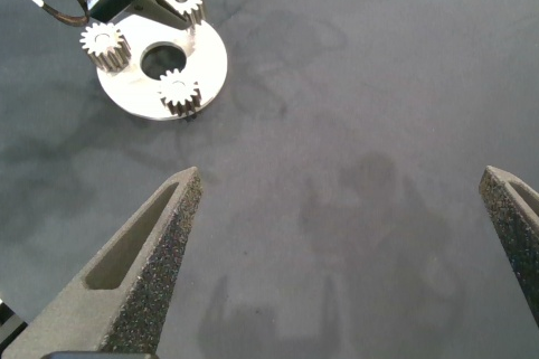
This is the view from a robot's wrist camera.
the planetary gear at pixel (106, 48) width, estimated: 4 centimeters
depth reading for the planetary gear at pixel (106, 48): 37 centimeters
